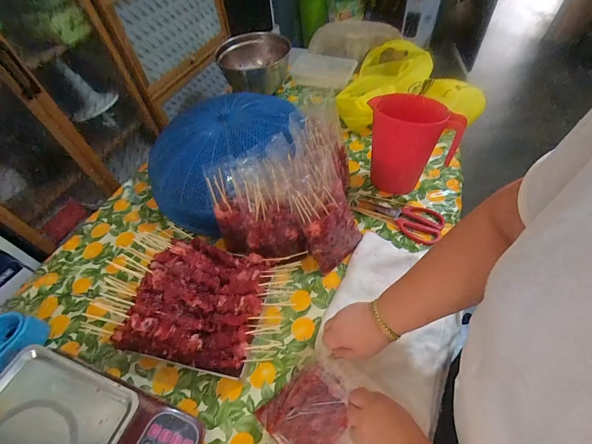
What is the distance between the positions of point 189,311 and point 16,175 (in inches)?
27.33

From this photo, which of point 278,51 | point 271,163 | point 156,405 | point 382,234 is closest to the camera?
point 156,405

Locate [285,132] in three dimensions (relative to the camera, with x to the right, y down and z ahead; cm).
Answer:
(-2.6, -22.5, 73.2)

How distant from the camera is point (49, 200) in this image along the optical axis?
0.89m

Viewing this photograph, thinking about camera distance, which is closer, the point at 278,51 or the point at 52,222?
the point at 52,222

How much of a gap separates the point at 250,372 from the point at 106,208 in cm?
61.2

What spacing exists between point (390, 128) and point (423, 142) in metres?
0.08

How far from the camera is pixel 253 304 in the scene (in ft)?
1.73

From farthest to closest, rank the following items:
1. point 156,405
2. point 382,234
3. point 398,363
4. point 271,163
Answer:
point 382,234, point 271,163, point 398,363, point 156,405

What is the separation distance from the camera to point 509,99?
2181 mm

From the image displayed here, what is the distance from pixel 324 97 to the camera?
3.541ft

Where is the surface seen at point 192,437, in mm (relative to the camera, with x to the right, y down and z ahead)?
(-162, 336, 458)

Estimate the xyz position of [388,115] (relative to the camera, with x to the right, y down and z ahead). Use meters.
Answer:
(0.197, -0.227, 0.624)

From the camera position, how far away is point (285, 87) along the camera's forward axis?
1.11m

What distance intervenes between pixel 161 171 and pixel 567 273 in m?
0.82

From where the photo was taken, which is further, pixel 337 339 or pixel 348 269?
pixel 348 269

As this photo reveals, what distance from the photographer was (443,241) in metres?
0.42

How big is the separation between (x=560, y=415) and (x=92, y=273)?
2.701 ft

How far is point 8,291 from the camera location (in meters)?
0.75

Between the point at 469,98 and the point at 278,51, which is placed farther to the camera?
the point at 278,51

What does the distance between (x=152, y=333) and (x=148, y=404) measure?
108 mm

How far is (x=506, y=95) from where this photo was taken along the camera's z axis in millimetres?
2166

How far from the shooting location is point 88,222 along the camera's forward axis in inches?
30.97
